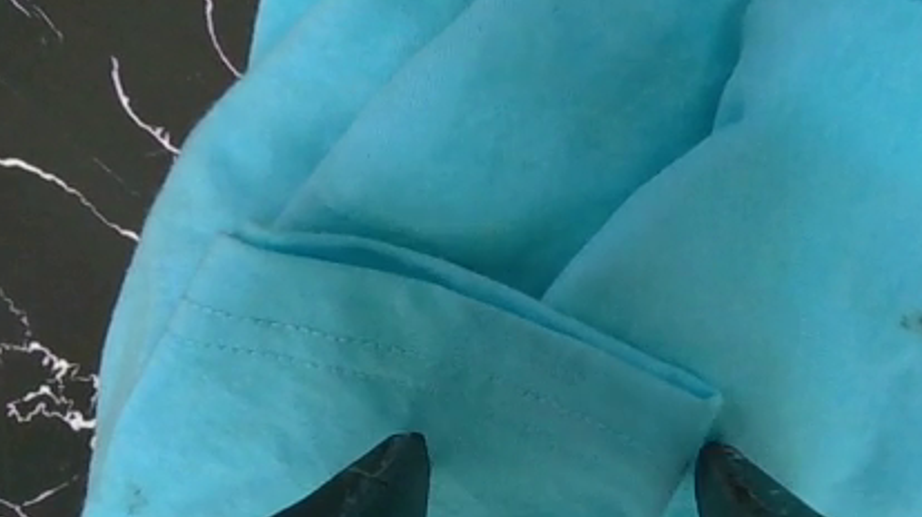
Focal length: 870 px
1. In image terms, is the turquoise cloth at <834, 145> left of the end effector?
No.
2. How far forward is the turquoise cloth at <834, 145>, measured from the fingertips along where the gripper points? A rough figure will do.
2cm.
